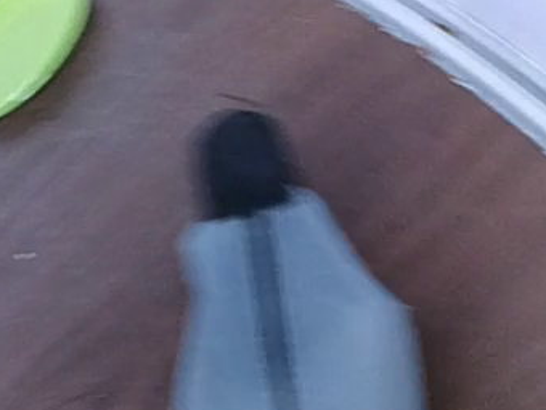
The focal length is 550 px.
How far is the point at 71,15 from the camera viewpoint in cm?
37.0

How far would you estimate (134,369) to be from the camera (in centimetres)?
25.9

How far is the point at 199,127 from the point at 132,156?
0.045 meters

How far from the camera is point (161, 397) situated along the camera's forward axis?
0.817ft

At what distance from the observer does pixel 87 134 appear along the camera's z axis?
1.094 feet

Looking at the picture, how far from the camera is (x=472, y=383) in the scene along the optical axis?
0.210 metres

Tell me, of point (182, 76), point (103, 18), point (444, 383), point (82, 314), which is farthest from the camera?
point (103, 18)

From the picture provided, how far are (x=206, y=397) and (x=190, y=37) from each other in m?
0.245

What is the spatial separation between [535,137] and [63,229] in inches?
10.45

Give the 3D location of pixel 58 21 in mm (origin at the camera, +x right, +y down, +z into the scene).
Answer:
(-161, -143, 380)

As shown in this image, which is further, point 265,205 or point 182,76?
point 182,76

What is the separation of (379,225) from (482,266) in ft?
0.169

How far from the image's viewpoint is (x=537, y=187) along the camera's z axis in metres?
0.234

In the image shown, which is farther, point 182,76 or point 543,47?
point 182,76

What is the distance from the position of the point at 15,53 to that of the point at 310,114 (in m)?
0.257

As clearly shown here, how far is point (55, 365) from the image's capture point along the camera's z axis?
27.4 cm

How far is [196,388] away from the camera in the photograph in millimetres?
165

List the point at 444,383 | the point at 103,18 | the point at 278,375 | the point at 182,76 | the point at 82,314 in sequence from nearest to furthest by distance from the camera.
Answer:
the point at 278,375 → the point at 444,383 → the point at 82,314 → the point at 182,76 → the point at 103,18

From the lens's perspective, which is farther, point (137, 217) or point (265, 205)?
point (137, 217)

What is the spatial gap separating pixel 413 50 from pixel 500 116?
6.1 cm

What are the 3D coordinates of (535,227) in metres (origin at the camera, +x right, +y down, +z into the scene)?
(0.119, 0.008, 0.227)

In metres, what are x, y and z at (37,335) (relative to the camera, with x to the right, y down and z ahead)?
(-0.134, 0.074, 0.285)

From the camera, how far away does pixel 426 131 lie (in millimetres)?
262
